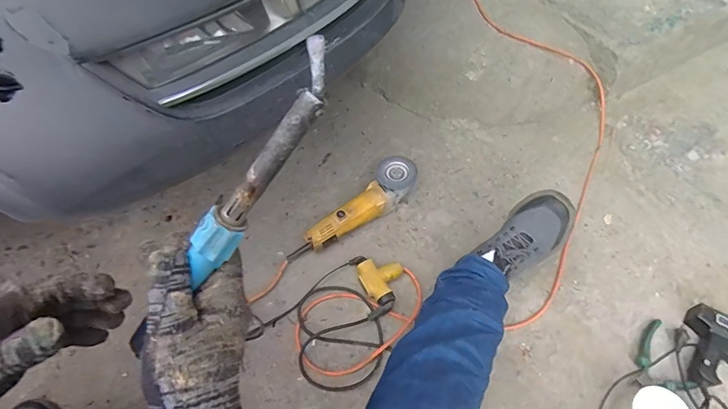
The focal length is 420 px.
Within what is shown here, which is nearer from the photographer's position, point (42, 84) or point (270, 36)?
point (42, 84)

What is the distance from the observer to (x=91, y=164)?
0.433 m

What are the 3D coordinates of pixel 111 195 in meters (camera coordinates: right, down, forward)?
(-0.294, -0.010, 0.484)

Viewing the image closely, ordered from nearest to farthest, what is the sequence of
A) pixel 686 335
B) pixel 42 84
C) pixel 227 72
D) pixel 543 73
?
pixel 42 84 → pixel 227 72 → pixel 686 335 → pixel 543 73

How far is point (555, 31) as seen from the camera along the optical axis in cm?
95.7

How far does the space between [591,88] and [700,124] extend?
0.275 m

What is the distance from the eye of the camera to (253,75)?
492mm

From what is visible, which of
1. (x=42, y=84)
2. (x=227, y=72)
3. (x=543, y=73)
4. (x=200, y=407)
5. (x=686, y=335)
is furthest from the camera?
(x=543, y=73)

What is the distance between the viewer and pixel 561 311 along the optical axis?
0.797 metres

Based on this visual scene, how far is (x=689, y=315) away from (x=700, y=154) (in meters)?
0.402

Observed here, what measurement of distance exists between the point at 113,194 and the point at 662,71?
1.221 m

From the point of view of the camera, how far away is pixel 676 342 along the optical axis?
0.757 m

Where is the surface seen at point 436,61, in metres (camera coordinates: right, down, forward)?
(0.169, -0.333, 0.969)

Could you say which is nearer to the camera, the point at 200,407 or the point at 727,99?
the point at 200,407

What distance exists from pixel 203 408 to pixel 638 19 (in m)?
1.146

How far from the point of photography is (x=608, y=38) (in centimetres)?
93.1

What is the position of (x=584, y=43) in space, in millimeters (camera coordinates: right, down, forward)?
(506, -370, 954)

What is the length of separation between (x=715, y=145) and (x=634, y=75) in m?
0.240

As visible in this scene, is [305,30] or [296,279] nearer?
[305,30]

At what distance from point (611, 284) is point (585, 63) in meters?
0.509

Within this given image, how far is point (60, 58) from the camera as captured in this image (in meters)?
0.338

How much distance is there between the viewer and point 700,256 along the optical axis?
0.848 m

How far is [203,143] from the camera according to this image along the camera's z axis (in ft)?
1.604
